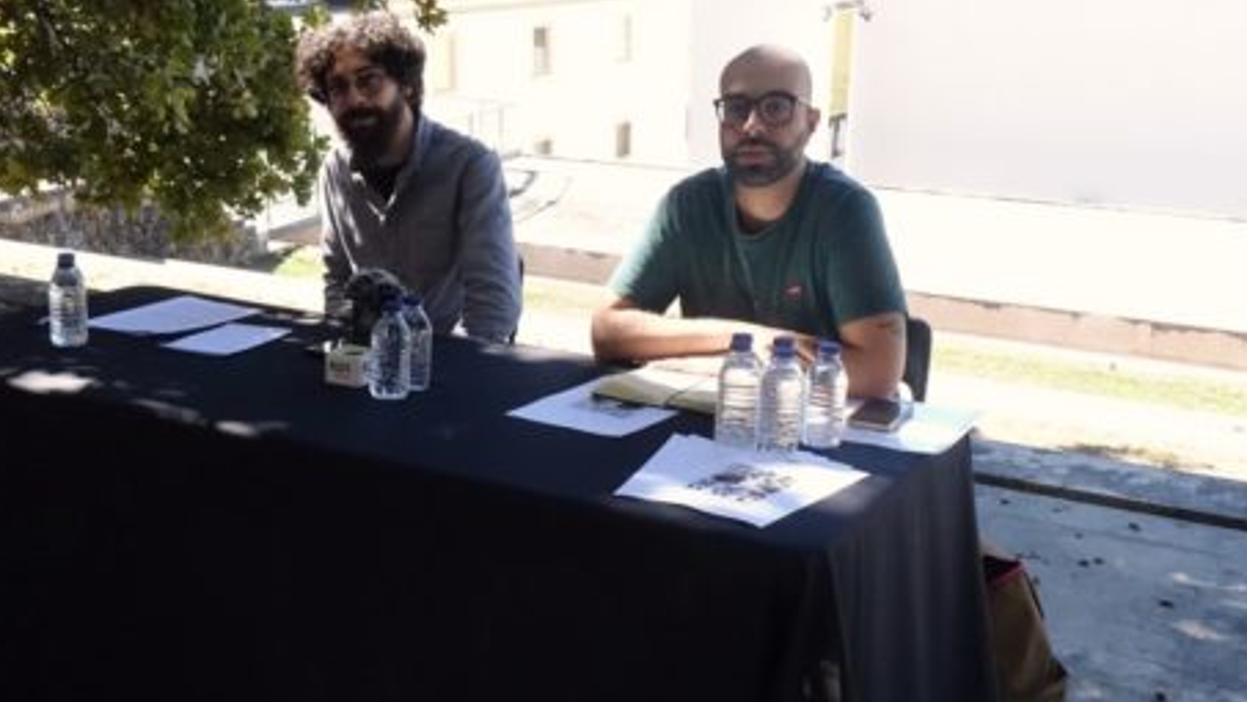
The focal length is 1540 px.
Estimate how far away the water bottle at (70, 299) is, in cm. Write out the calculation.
Opposite edges: (67, 251), (67, 348)
Actual span ≈ 18.0 cm
Apparent span = 348 - 251 = 97 px
Depth = focal length × actual span / apparent span = 1540 × 18.0 / 97 = 285.8 cm
